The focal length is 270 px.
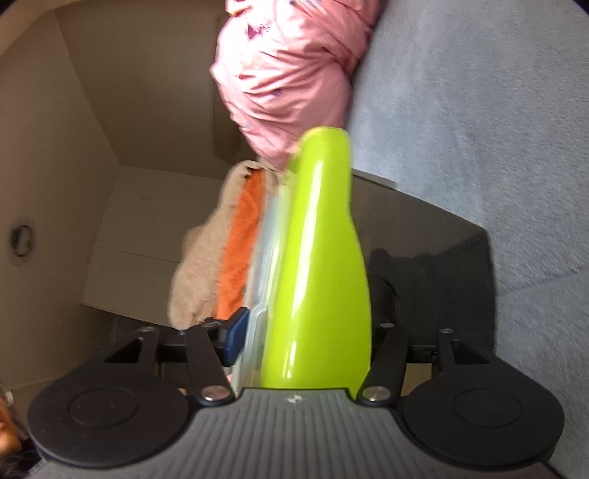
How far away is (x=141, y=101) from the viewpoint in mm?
2064

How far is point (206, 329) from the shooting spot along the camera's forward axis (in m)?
0.093

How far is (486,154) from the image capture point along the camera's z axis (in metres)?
0.159

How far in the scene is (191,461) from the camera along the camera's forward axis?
36 millimetres

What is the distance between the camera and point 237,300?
2.896 feet

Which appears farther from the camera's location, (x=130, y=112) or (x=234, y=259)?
(x=130, y=112)

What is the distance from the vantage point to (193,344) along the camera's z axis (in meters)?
0.080

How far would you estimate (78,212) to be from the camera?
2.527 metres

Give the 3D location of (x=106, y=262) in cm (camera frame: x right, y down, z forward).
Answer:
(-253.4, 13.4, 301.6)

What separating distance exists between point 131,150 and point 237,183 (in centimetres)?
285.7

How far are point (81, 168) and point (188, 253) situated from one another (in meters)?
2.543

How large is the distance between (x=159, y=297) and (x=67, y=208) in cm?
160.2

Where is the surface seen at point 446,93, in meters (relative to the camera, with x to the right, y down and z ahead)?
(0.147, -0.157, 0.210)

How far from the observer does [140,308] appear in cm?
302.0

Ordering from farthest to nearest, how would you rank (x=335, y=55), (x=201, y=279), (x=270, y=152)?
(x=201, y=279), (x=270, y=152), (x=335, y=55)

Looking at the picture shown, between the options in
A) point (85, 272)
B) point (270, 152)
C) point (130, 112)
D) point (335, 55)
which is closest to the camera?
point (335, 55)

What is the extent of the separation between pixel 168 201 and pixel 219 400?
3.770 meters

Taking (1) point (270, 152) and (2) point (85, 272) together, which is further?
(2) point (85, 272)

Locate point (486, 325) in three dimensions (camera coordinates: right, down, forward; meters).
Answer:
(0.115, 0.044, 0.136)

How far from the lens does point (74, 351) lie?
2.567 metres

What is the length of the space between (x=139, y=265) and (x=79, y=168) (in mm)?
1468

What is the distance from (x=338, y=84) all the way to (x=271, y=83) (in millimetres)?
138

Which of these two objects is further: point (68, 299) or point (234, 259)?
point (68, 299)
